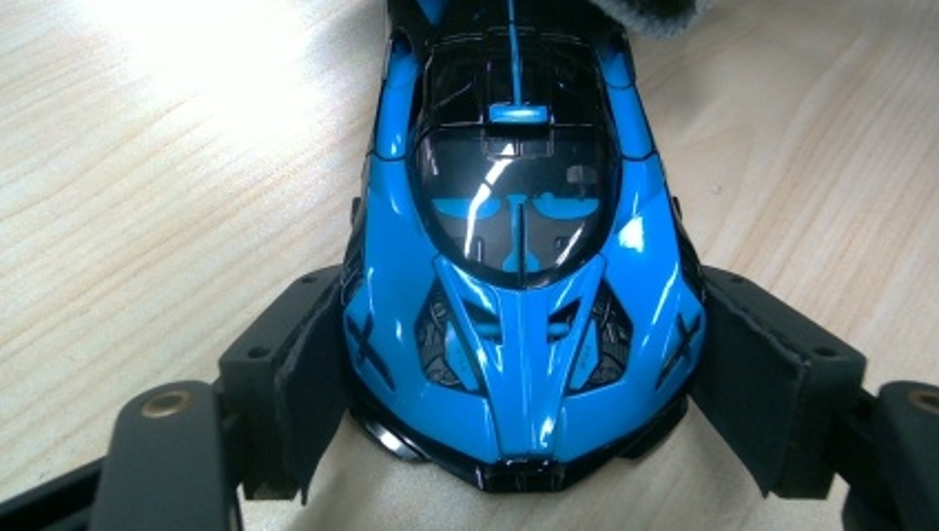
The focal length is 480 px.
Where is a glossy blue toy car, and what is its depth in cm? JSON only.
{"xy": [523, 286], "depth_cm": 8.1}
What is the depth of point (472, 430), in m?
0.07
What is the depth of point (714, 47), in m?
0.16
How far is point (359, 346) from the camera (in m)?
0.08
